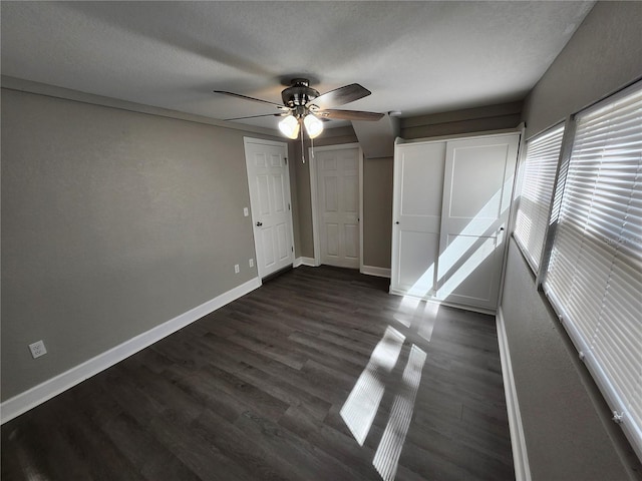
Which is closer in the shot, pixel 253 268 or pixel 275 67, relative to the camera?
pixel 275 67

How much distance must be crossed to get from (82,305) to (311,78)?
2565mm

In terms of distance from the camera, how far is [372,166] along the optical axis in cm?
368

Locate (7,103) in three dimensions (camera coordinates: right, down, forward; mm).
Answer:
(-2049, -895, 1638)

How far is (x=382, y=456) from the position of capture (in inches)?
56.2

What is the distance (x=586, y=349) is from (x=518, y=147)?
7.30 ft

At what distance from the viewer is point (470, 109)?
9.22 ft

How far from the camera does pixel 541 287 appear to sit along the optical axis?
136cm

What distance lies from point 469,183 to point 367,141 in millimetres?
1368

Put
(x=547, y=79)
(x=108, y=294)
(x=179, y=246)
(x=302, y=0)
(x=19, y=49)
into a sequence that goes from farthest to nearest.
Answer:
(x=179, y=246), (x=108, y=294), (x=547, y=79), (x=19, y=49), (x=302, y=0)

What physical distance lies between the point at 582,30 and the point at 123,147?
10.4 feet

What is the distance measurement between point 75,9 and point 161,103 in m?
1.36

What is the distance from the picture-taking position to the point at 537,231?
164cm

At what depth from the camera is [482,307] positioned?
2.82m

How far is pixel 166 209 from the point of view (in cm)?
256

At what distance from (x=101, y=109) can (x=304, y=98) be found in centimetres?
170

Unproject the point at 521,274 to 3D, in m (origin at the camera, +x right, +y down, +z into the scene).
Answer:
(1.49, 0.25, 1.86)

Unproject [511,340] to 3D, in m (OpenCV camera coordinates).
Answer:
(1.47, 0.77, 1.94)

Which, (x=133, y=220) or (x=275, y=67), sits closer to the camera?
(x=275, y=67)

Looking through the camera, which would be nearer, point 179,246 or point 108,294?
point 108,294

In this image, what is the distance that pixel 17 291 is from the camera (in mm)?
1756

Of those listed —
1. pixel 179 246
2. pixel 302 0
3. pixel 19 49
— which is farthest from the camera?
pixel 179 246

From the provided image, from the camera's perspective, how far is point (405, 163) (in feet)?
9.53
